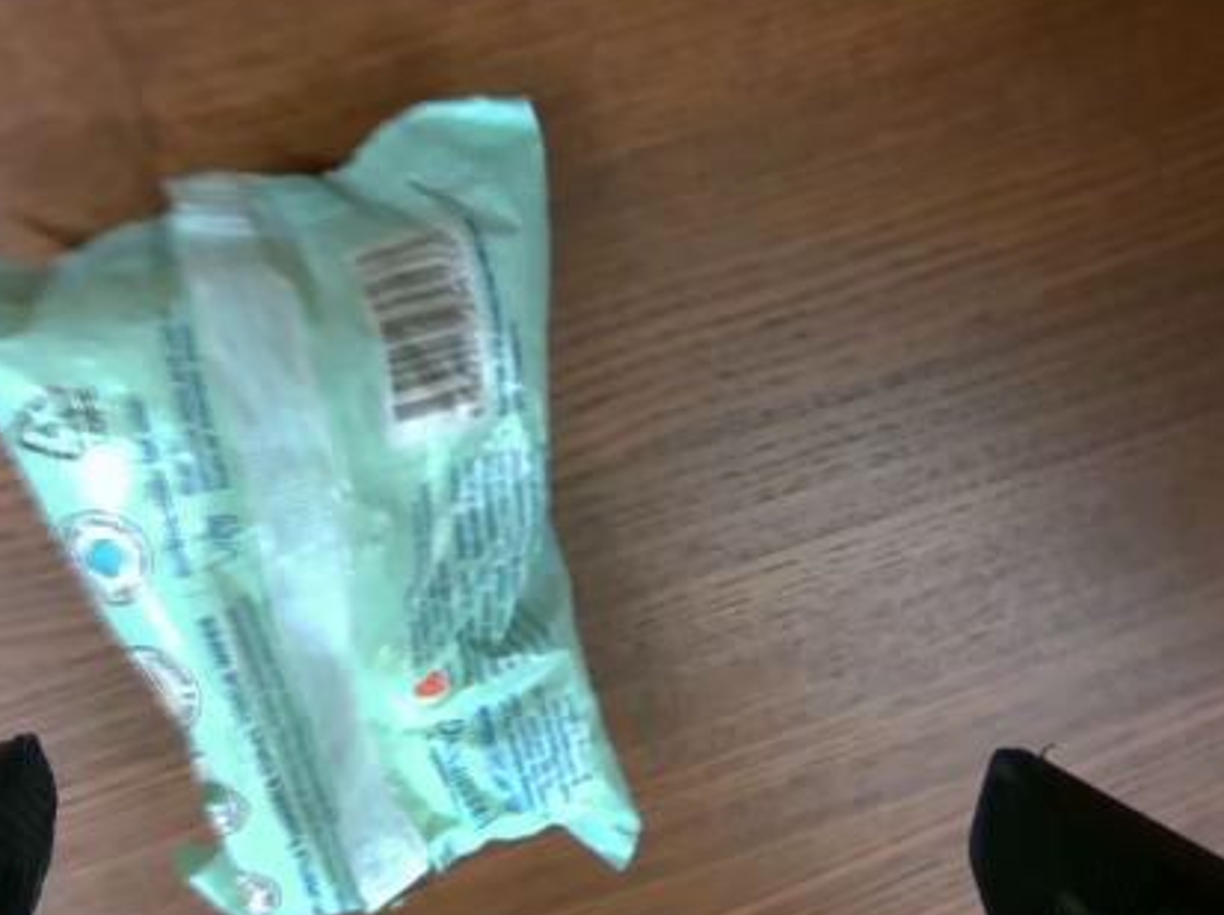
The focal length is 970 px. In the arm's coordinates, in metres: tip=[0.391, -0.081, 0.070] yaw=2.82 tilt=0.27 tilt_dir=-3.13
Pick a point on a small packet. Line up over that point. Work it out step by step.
Small packet: pixel (256, 380)
Where the gripper would land: (428, 576)
Offset right in the picture ≈ -0.021 m
Offset up in the picture ≈ 0.032 m
Picture right, in the arm's axes = (cos(yaw), sin(yaw)) = (cos(2.82), sin(2.82)) = (-0.949, 0.316)
Picture up, in the arm's axes = (-sin(yaw), cos(yaw)) = (-0.316, -0.949)
Move = offset right × picture right + offset up × picture up = -0.021 × (-0.949, 0.316) + 0.032 × (-0.316, -0.949) = (0.010, -0.037) m
Target = tip + move = (0.391, -0.081) + (0.010, -0.037) = (0.401, -0.118) m
Distance to move = √(0.010² + (-0.037)²) = 0.038 m
Lined up before moving (within 0.02 m)? 0.038 ≥ 0.02, so no
